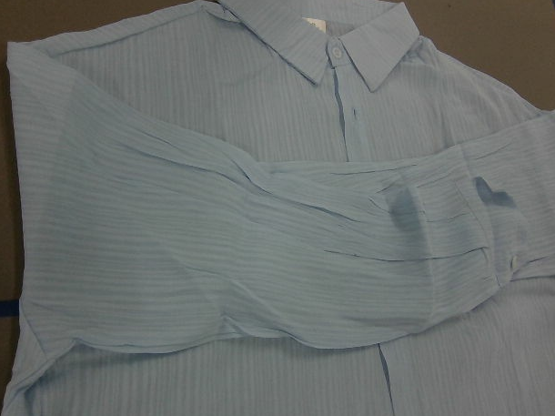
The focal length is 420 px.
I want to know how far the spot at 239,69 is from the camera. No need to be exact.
I'd estimate 15in.

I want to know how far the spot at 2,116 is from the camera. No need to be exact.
I'd estimate 11in.

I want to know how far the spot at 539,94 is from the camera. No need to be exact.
I'd estimate 21in.

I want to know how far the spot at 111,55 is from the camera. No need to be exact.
I'd estimate 13in.

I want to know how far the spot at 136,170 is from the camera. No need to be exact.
I'd estimate 12in.

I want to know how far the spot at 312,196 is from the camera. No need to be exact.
I'd estimate 14in.

